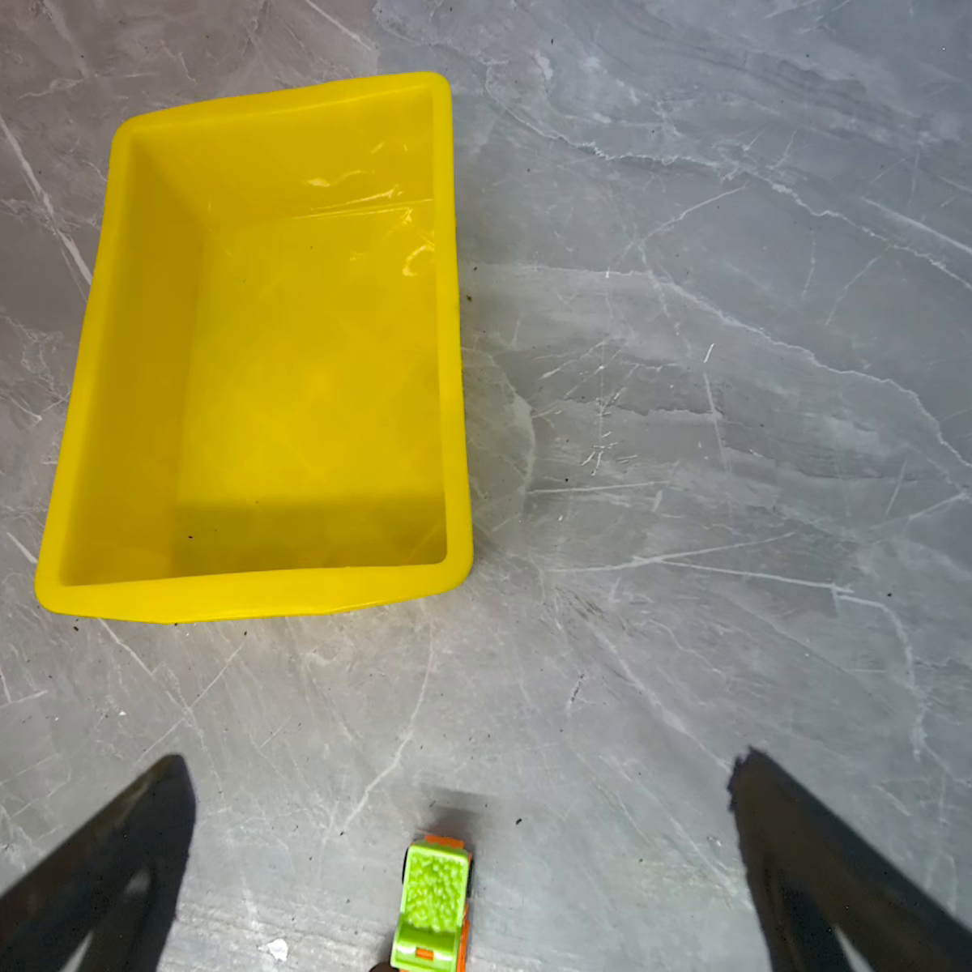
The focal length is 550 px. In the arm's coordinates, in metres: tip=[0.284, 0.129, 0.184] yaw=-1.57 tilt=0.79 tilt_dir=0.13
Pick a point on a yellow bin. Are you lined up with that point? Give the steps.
Yellow bin: at (261, 488)
Spot straight below the gripper: (513, 715)
Error right in the image: about -0.137 m
Error up in the image: about 0.107 m
Image right, in the arm's axes = (cos(yaw), sin(yaw)) = (cos(-1.57), sin(-1.57)) = (0.001, -1.000)
Image up, in the arm's axes = (-sin(yaw), cos(yaw)) = (1.000, 0.001)
Move = error right * image right + error up * image up = -0.137 * (0.001, -1.000) + 0.107 * (1.000, 0.001) = (0.107, 0.137) m
Goal = tip + move = (0.284, 0.129) + (0.107, 0.137) = (0.391, 0.266) m
Distance to move = sqrt(0.107^2 + 0.137^2) = 0.174 m
Lined up (within 0.02 m)? 0.174 >= 0.02, so no
